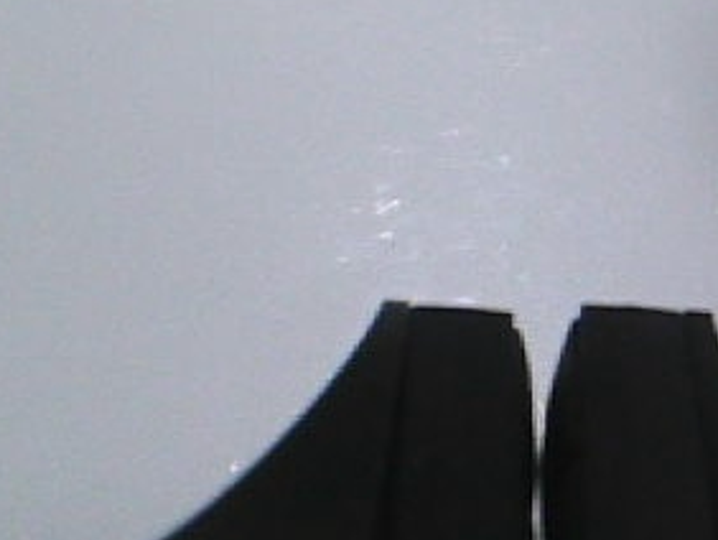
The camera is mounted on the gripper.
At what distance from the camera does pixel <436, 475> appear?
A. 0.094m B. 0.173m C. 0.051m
A.
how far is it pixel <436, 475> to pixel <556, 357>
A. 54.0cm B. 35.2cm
B.
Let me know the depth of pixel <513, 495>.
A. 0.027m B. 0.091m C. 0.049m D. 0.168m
B.
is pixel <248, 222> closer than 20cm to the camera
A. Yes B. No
B.
